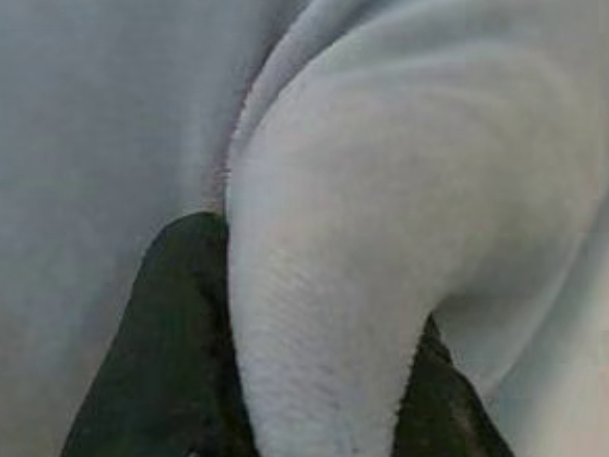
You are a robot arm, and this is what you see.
**camera-to-pixel column 454, row 32 minus camera-to-pillow at pixel column 346, row 239 (m)? Roughly is fine.**
Close to 0.04 m.

**Tell me by how much pixel column 9, row 25 is farther from the camera than pixel column 335, row 204. Use m. Roughly is fine.**
Just about 0.03 m.

**Using depth, how far is the pillow at pixel column 346, row 239 from pixel column 454, row 32 (m)? Roughly is fine.**
About 0.05 m.

**I need to know which is nearer the camera, pixel column 591, row 304 or pixel column 159, row 169.**
The closer one is pixel column 159, row 169.

**what is distance between pixel column 591, row 304 and pixel column 19, row 204
Use m. Roughly is fine.**
It's about 0.24 m.

**How far is pixel column 19, row 204 from where the picture was taken (m)? Roughly is fine.**
Looks like 0.09 m.

